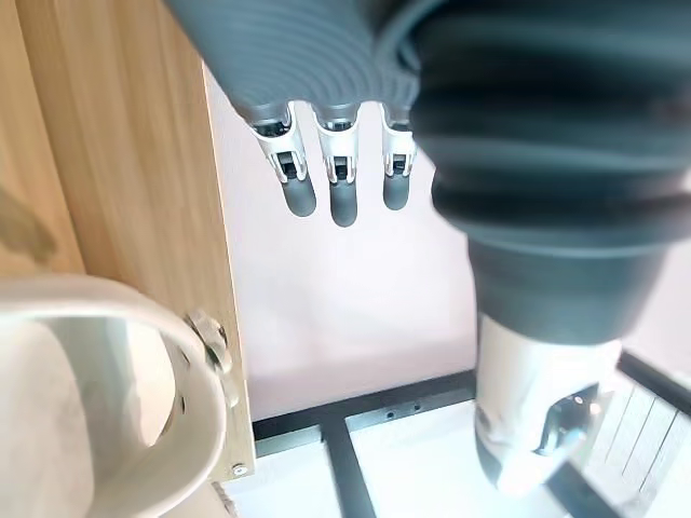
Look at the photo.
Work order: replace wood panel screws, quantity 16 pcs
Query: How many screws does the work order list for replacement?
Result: The work order lists 16 pcs.
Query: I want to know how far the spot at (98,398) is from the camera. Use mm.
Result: Depth: 107 millimeters.
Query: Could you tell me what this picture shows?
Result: A dark grey and silver robot hand hangs down in front of a pale pinkish wall, with a wooden panel and a cream-coloured curved object on the left and a black frame below.
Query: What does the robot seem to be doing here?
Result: The robot hand seems to be reaching near a pale, rounded object beside a wooden panel, though the exact task isn't clear.
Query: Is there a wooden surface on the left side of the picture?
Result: Yes, a light brown wooden panel runs along the left side.
